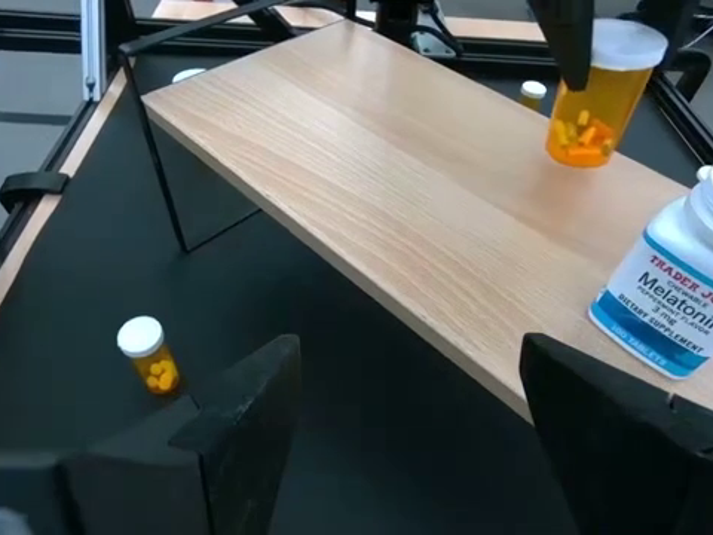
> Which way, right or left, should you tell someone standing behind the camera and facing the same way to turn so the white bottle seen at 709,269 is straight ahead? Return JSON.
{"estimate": "right"}
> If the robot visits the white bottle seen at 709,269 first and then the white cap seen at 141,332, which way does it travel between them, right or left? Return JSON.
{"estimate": "left"}
